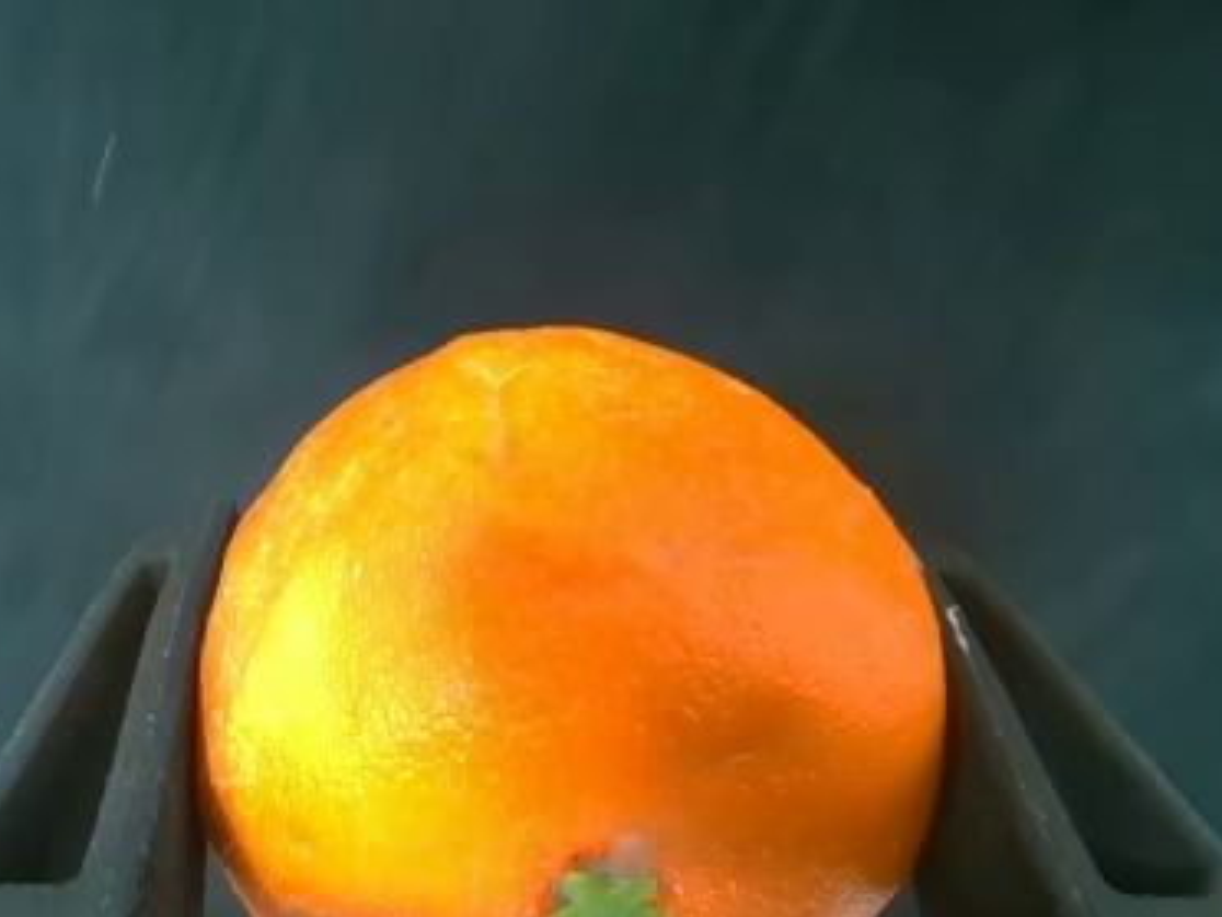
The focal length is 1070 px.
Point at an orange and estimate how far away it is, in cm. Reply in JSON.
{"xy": [579, 705], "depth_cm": 8.2}
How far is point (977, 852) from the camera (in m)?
0.09
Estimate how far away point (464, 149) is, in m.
0.15
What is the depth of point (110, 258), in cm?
15.5
